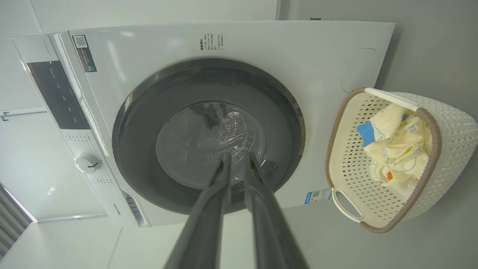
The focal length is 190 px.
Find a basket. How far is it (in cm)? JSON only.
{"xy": [381, 207], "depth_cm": 44.4}
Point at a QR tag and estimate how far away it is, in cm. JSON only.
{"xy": [412, 128], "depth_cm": 34.4}
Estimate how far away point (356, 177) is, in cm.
52.0
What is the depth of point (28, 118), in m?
0.80
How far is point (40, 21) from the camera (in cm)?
69.1
